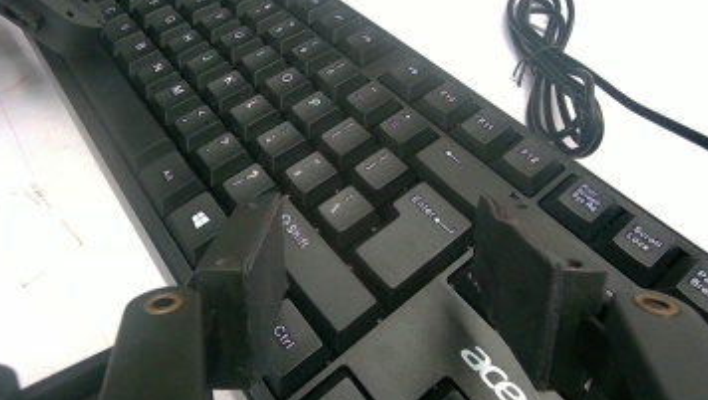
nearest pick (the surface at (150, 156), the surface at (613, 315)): the surface at (613, 315)
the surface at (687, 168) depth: 17cm
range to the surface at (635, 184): 17cm
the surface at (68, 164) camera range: 17cm
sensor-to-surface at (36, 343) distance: 13cm
